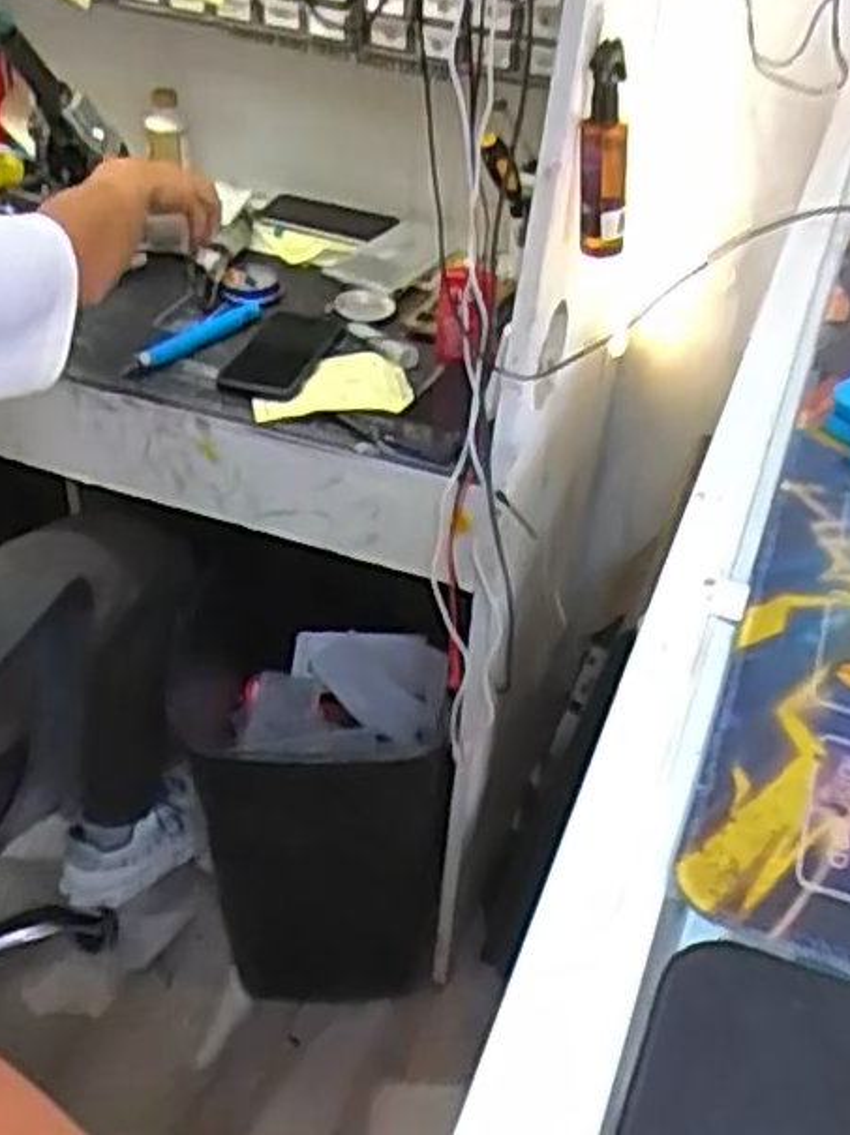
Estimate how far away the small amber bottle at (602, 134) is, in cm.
97.8
